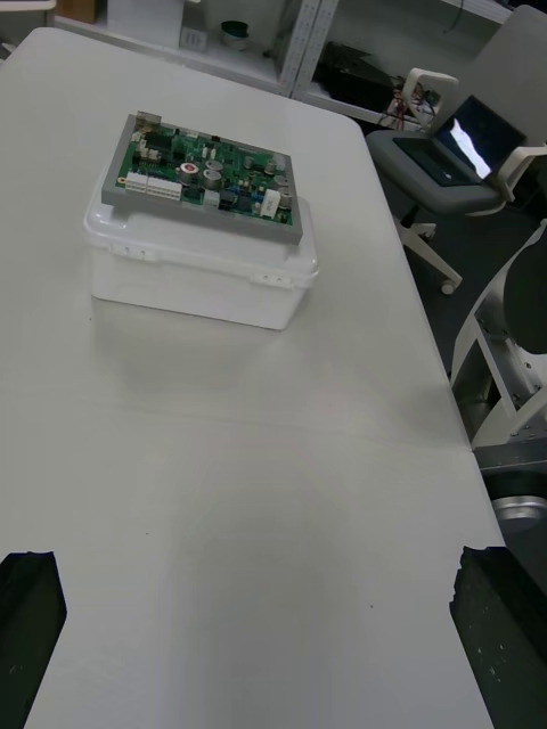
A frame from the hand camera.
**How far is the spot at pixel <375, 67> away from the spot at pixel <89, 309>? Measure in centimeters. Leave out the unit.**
288.3

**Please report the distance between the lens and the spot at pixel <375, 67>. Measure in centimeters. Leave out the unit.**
266.3

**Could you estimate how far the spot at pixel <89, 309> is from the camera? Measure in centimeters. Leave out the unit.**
50.6

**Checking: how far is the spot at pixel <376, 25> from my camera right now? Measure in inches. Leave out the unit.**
98.3

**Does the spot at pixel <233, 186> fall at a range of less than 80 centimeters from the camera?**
yes

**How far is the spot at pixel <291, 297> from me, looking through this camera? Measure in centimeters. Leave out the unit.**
50.4

